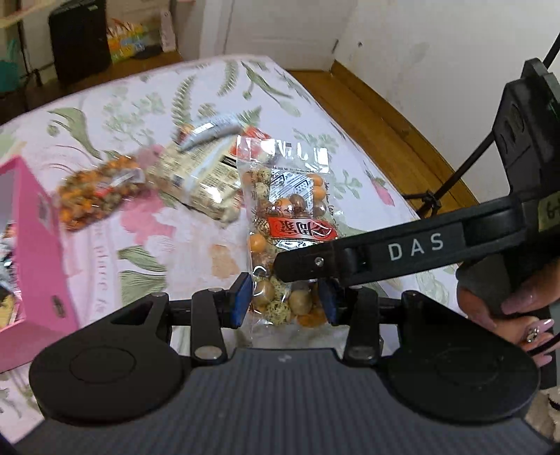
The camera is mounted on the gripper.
For the spot at pixel [406, 103] versus the spot at pixel [377, 226], closer to the camera is the spot at pixel [377, 226].
The depth of the spot at pixel [275, 236] is one hundred seventy-seven millimetres.
The real-world distance between the spot at pixel [207, 30] and the spot at pixel [377, 226] is approximately one thousand three hundred two millimetres.
From the spot at pixel [275, 236] to the spot at pixel [435, 103] it is one thousand four hundred sixty-nine millimetres.
Measured point to point, the spot at pixel [406, 103] and the spot at pixel [438, 82] are two hundred sixty-four millimetres apart.
